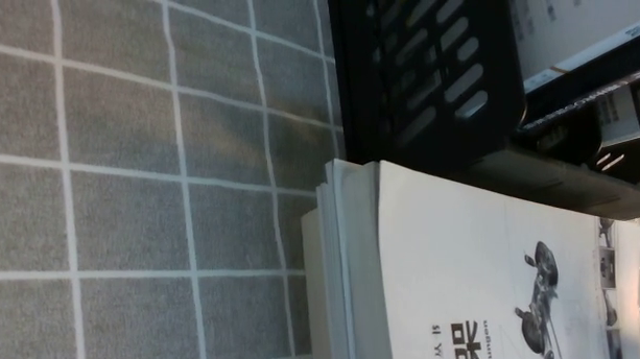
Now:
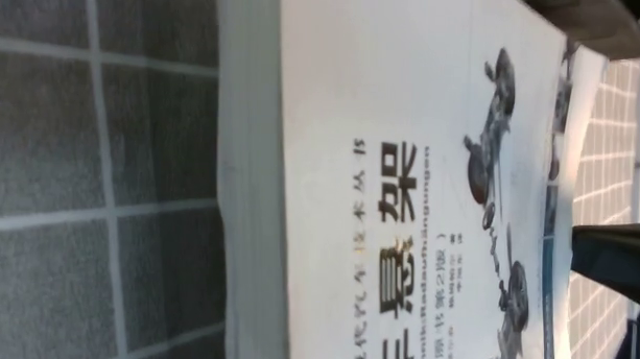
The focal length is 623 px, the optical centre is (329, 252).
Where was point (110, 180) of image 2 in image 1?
[207, 351]
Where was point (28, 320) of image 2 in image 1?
out of view
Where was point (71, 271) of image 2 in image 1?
out of view
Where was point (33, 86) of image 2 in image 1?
[160, 297]
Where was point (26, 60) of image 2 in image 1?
[156, 283]
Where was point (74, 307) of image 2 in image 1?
out of view
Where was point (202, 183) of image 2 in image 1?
[270, 349]
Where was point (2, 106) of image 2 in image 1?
[142, 311]
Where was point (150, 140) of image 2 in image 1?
[233, 323]
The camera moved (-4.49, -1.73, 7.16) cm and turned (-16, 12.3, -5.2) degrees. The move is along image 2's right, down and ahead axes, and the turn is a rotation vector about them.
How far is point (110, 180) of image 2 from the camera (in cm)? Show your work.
Match in image 1: (207, 351)
Lens distortion: small
With the camera's turn undone = (207, 351) rotated by (16, -12.3, 5.2) degrees = (58, 157)
Parallax in x = 58 - 110 = -52 px
Pixels from centre = 58 - 329 = -271 px
Depth = (focal length × move right - pixels from centre × move ahead) / parallax = (623 × (-4.49) - (-271) × 7.16) / (-52) = (-2797.27 - (-1940.36)) / (-52) = -856.91 / (-52) = 16.5 cm
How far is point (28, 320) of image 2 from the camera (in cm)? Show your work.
Match in image 1: out of view, so can't triangulate
Depth ≈ 14.6 cm
